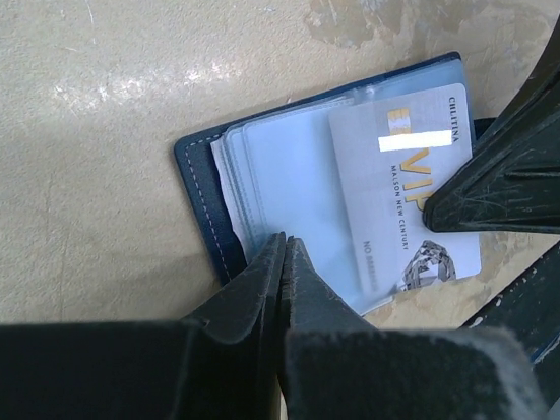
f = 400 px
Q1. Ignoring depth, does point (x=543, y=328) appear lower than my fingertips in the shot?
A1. Yes.

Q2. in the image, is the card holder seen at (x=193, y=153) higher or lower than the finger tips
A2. The card holder seen at (x=193, y=153) is higher in the image.

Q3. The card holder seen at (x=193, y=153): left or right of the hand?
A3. It's left for the card holder seen at (x=193, y=153).

